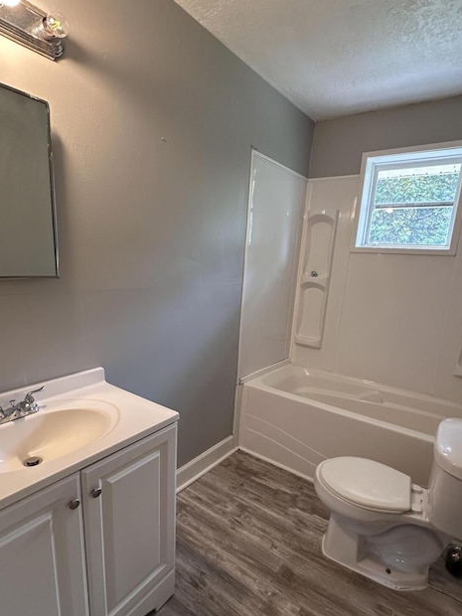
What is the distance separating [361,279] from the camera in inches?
110

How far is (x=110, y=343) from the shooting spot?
1.61 metres

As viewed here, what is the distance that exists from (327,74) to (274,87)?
355 mm

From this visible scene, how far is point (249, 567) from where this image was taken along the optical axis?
1537 millimetres

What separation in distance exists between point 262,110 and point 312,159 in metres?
0.78

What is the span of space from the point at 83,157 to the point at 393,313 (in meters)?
2.30

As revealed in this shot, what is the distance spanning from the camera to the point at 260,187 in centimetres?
245

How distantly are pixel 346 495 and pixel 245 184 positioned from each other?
1866 millimetres

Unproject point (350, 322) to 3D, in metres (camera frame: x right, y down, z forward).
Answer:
(0.98, 0.13, 2.86)

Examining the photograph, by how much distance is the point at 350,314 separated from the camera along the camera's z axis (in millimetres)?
2863

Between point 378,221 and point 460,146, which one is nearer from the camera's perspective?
point 460,146

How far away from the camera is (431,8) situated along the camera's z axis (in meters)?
1.66

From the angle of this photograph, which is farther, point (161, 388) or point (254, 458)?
point (254, 458)

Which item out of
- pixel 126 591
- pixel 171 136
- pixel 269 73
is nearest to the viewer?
pixel 126 591

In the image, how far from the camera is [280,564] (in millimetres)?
1568

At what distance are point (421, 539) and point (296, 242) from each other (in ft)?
7.24

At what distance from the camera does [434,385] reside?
2.51 metres

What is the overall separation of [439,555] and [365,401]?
1.17 m

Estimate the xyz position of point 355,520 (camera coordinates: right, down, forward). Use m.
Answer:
(0.57, 0.97, 1.51)

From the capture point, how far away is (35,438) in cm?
122

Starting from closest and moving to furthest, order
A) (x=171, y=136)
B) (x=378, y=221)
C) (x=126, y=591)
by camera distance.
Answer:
(x=126, y=591) < (x=171, y=136) < (x=378, y=221)

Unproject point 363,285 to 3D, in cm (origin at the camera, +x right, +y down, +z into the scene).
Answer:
(105, -16, 279)

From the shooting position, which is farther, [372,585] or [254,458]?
[254,458]
